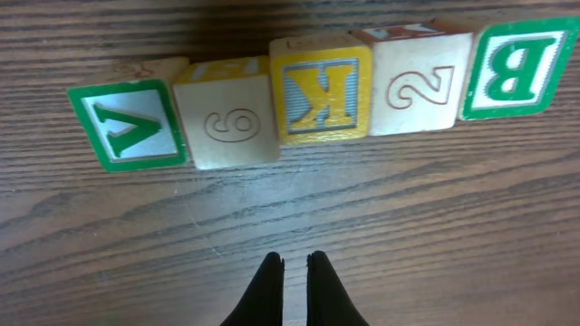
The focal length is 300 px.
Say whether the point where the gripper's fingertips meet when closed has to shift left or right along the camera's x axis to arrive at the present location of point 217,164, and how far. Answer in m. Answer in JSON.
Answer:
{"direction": "left", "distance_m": 0.024}

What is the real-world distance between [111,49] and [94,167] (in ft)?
0.183

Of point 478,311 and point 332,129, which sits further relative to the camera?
point 478,311

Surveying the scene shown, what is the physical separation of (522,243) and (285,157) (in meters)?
0.159

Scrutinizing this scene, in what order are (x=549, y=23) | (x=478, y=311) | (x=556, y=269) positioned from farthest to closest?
(x=478, y=311)
(x=556, y=269)
(x=549, y=23)

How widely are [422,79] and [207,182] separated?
10.1 centimetres

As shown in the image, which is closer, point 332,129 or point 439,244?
point 332,129

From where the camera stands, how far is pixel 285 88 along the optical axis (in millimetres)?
89

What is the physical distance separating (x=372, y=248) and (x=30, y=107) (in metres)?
0.177

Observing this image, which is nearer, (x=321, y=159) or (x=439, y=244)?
(x=321, y=159)

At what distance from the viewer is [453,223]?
0.165 metres

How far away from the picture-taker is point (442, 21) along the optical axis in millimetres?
108

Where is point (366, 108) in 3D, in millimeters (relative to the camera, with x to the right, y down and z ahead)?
(24, -18, 94)

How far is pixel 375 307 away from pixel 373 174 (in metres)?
0.112

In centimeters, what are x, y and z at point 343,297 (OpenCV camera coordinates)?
(1.2, 3.0, 6.6)

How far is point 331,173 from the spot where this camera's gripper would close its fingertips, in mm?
59

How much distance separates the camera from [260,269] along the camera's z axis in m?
0.080

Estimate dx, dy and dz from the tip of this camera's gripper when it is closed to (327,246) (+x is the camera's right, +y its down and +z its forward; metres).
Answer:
(0.022, 0.014, 0.074)

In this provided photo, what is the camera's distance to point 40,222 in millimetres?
146

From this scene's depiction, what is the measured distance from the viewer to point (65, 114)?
11.9cm

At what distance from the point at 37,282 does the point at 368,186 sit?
195 mm

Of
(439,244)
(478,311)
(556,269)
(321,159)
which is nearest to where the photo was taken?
(321,159)

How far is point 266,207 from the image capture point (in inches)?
5.94

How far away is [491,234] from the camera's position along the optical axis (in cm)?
17.3

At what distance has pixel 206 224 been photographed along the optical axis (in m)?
0.154

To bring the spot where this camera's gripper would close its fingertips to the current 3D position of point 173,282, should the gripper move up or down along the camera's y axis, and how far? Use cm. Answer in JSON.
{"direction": "down", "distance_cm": 3.7}

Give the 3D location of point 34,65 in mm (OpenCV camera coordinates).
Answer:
(-95, -36, 108)
